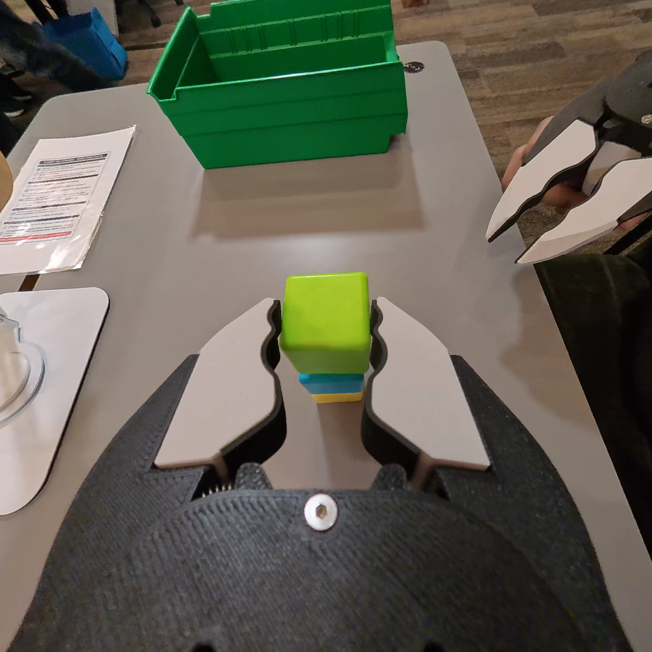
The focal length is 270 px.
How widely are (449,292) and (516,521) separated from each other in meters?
0.25

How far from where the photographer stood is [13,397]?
0.27 meters

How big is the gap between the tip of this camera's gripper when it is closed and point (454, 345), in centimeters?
16.8

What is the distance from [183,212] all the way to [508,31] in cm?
259.5

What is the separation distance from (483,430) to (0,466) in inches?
15.62

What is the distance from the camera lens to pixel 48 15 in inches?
76.17

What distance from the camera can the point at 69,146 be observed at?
46.0 cm

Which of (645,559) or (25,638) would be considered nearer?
(25,638)

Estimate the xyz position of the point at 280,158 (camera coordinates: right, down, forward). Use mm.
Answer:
(-63, -233, 379)

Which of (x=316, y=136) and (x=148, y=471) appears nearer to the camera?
(x=148, y=471)

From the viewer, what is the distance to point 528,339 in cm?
25.1

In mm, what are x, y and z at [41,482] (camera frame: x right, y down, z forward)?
(-251, 138, 241)

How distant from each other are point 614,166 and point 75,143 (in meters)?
0.71

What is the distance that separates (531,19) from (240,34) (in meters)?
2.54

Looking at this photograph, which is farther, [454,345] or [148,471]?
[454,345]

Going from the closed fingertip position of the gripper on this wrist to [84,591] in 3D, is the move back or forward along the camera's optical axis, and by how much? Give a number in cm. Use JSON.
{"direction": "back", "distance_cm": 10.0}

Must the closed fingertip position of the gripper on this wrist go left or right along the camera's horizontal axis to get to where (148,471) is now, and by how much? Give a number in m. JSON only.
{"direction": "left", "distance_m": 0.038}

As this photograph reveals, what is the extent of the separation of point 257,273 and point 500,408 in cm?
28.4

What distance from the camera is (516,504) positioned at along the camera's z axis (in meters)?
0.06

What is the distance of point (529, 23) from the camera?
1.76m

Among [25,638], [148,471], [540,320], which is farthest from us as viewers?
[540,320]

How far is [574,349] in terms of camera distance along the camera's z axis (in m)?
0.29

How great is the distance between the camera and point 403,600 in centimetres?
4.0

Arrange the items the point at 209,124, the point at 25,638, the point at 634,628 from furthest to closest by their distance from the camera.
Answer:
the point at 209,124, the point at 634,628, the point at 25,638

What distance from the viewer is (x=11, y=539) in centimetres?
22.9

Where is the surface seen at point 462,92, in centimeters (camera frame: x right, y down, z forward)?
(20.4, -35.0, 40.9)

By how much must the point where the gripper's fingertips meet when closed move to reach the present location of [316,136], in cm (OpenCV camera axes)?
(-1.1, -23.3, 20.6)
